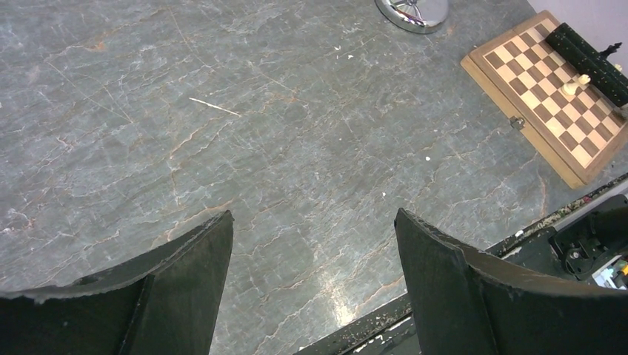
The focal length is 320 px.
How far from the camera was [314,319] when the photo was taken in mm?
355

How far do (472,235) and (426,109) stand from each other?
0.678 ft

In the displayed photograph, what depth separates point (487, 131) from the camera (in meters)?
0.528

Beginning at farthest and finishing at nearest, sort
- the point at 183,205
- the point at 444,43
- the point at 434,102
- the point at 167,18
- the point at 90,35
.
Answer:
the point at 444,43 > the point at 434,102 > the point at 167,18 > the point at 90,35 > the point at 183,205

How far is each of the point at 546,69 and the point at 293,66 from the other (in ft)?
1.563

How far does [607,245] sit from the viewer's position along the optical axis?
0.473 m

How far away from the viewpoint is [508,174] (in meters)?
0.504

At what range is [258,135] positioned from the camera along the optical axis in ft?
1.378

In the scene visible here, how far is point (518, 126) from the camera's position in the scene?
0.545 metres

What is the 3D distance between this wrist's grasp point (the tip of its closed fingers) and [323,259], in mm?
246

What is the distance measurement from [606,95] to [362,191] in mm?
534

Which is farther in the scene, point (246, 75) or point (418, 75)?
point (418, 75)

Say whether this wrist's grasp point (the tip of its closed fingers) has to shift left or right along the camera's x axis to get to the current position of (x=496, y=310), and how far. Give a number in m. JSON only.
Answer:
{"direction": "right", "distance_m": 0.040}

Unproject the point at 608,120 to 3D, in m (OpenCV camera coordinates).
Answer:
(0.527, -0.106, 0.580)

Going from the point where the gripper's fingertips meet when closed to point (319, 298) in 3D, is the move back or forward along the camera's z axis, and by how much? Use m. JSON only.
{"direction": "forward", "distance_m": 0.215}

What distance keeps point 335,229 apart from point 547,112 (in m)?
0.439

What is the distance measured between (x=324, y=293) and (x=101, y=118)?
0.334 meters

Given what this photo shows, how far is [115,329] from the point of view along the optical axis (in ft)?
0.204

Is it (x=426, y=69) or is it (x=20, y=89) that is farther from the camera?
(x=426, y=69)

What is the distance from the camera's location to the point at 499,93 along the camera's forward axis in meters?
0.544

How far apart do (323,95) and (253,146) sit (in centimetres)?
13.5

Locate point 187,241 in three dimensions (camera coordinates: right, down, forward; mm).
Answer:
(-43, 21, 105)

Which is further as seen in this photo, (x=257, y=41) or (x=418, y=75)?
(x=418, y=75)

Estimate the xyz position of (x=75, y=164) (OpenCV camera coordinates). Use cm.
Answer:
(-27.0, -1.6, 35.2)

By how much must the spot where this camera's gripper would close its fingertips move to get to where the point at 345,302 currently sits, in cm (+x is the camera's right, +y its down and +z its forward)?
(3.2, 12.5, 22.1)

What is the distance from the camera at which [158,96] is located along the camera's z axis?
1.331 ft

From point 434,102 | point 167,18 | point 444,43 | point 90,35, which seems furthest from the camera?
point 444,43
